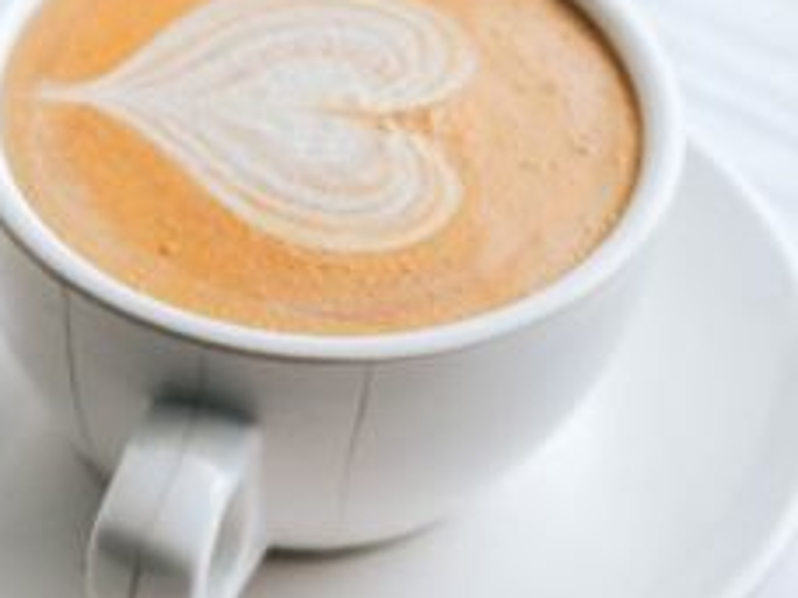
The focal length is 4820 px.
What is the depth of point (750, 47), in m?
0.747
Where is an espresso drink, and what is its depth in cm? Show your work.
Pixel: (316, 120)
Opposite edges: (1, 92), (638, 148)
Span in pixels = √((638 − 1)² + (148 − 92)²) = 639 px
True span ≈ 8.5 cm
Distance from the camera = focal length × true span / span in pixels = 4820 × 8.5 / 639 = 64.1 cm
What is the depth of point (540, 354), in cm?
62.0
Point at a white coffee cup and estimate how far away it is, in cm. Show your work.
Pixel: (295, 393)
Opposite edges: (85, 449), (680, 141)
Span in pixels = √((680 − 85)² + (449 − 141)²) = 670 px
True span ≈ 8.7 cm
Distance from the camera = focal length × true span / span in pixels = 4820 × 8.7 / 670 = 62.6 cm
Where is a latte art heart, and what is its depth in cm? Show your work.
Pixel: (299, 110)
Opposite edges: (47, 85), (453, 166)
Span in pixels = √((453 − 47)² + (166 − 85)²) = 414 px
True span ≈ 5.5 cm
Distance from the camera = focal length × true span / span in pixels = 4820 × 5.5 / 414 = 64.0 cm
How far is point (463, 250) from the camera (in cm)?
62.6
